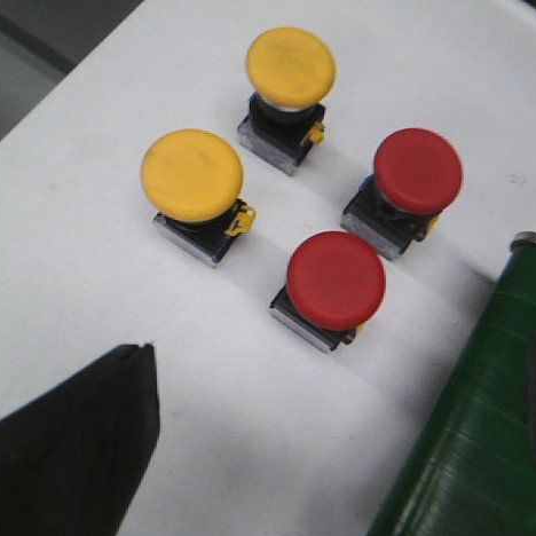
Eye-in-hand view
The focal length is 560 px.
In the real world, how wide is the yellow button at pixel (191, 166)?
My estimate is 37 millimetres.
